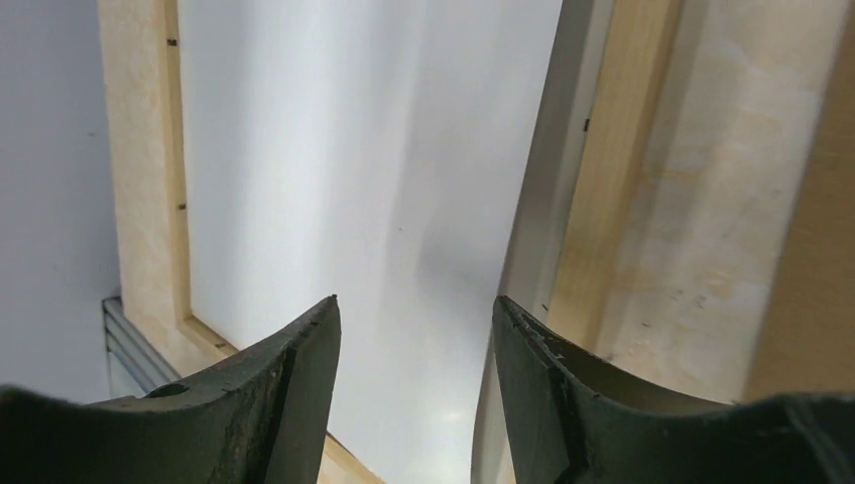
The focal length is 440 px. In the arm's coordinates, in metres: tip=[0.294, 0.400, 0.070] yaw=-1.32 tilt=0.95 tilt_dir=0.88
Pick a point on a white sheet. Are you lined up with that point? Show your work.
White sheet: at (360, 101)
Where the gripper would land, going straight down: (495, 278)
Offset right in the image ≈ -0.078 m
Offset up in the image ≈ 0.081 m
Image right, in the arm's axes = (cos(yaw), sin(yaw)) = (cos(-1.32), sin(-1.32)) = (0.248, -0.969)
Image up, in the arm's axes = (-sin(yaw), cos(yaw)) = (0.969, 0.248)
Move = offset right × image right + offset up × image up = -0.078 × (0.248, -0.969) + 0.081 × (0.969, 0.248) = (0.059, 0.096) m
Goal = tip + move = (0.294, 0.400) + (0.059, 0.096) = (0.353, 0.496) m
Length of the move = √(0.059² + 0.096²) = 0.113 m
Lined up (within 0.02 m)? 0.113 ≥ 0.02, so no
